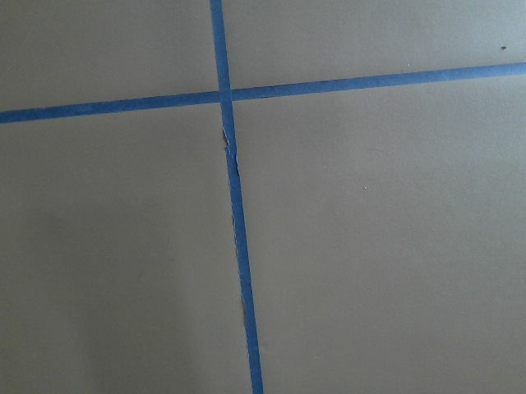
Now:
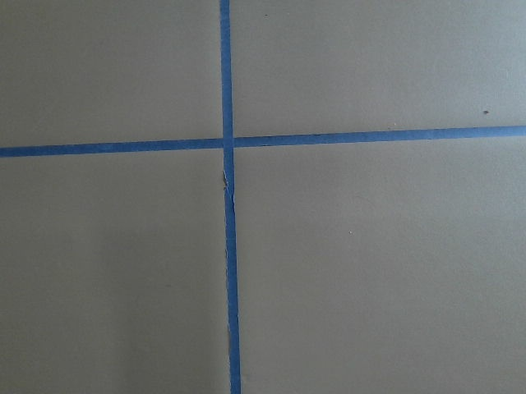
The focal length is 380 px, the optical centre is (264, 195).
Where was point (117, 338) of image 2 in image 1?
[121, 320]
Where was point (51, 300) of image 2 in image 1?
[41, 285]
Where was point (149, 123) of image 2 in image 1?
[132, 77]
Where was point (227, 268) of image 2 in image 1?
[235, 235]
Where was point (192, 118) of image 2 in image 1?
[182, 69]
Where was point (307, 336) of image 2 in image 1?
[325, 299]
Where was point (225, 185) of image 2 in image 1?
[226, 144]
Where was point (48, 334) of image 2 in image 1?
[43, 323]
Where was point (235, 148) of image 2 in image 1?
[234, 102]
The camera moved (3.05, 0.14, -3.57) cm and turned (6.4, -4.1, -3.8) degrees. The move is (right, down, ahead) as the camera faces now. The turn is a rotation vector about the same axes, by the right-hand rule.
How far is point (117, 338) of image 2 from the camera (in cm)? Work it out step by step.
In image 1: (121, 320)
Lens distortion: small
Corrected for the turn = (121, 320) rotated by (-6.4, 4.1, 3.8) degrees = (137, 356)
Parallax in x = 137 - 117 = 20 px
Pixels from centre = 137 - 264 = -127 px
Depth = (focal length × move right - pixels from centre × move ahead) / parallax = (380 × 3.05 - (-127) × (-3.57)) / 20 = (1159 - 453.39) / 20 = 705.61 / 20 = 35.3 cm
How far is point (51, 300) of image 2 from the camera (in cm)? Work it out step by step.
In image 1: (41, 285)
Lens distortion: small
Corrected for the turn = (41, 285) rotated by (-6.4, 4.1, 3.8) degrees = (63, 312)
Parallax in x = 63 - 51 = 12 px
Pixels from centre = 63 - 264 = -201 px
Depth = (focal length × move right - pixels from centre × move ahead) / parallax = (380 × 3.05 - (-201) × (-3.57)) / 12 = (1159 - 717.57) / 12 = 441.43 / 12 = 36.8 cm
